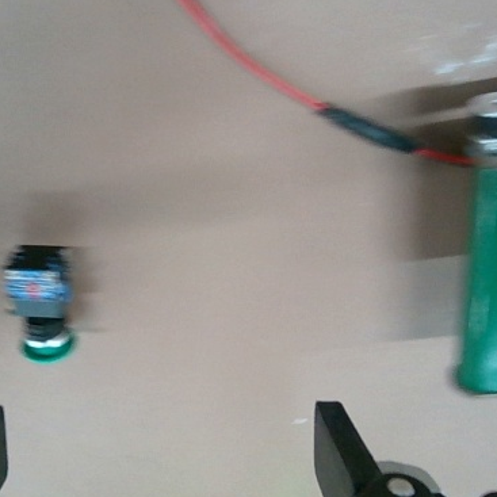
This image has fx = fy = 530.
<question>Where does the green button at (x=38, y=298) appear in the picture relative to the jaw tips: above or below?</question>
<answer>The green button at (x=38, y=298) appears above the jaw tips in the picture.</answer>
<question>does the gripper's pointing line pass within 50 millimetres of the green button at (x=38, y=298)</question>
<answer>No.</answer>
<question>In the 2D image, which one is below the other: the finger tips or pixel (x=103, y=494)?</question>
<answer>In the 2D image, pixel (x=103, y=494) is below the finger tips.</answer>
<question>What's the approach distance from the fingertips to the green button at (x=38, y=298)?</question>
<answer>Still 175 millimetres.</answer>
